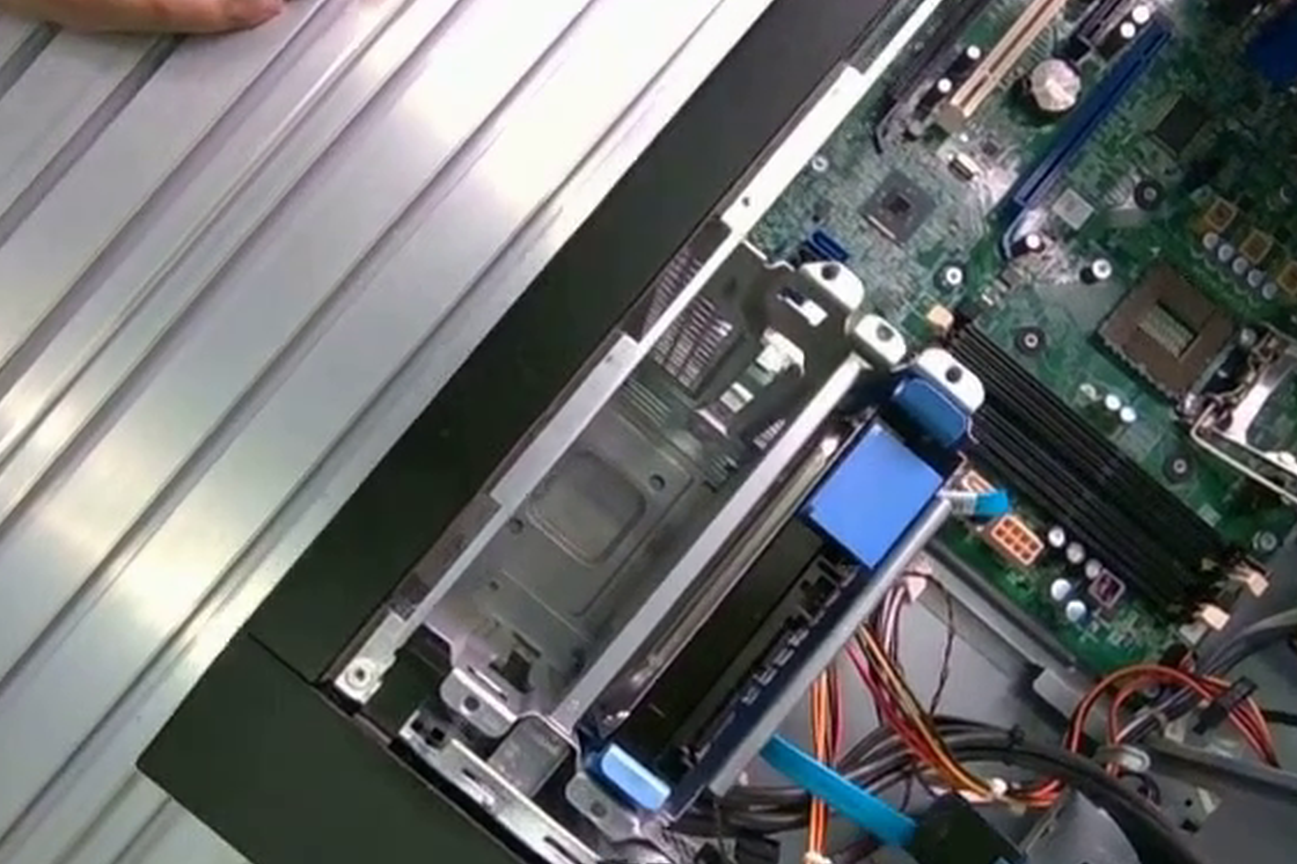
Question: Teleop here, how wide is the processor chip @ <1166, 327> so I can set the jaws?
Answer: 4.1 cm

